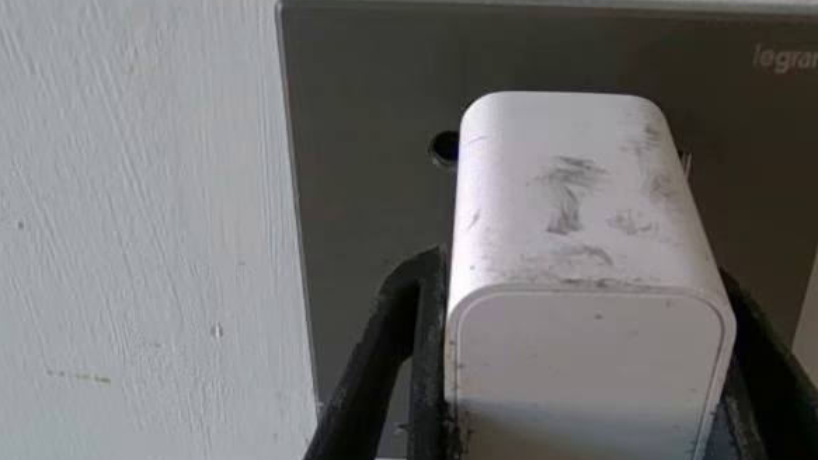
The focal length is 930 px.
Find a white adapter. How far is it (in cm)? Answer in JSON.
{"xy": [588, 368], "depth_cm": 9.9}
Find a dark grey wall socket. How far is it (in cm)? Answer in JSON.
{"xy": [792, 157], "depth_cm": 15.0}
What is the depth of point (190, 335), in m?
0.182
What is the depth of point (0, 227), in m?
0.170
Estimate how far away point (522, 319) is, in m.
0.095
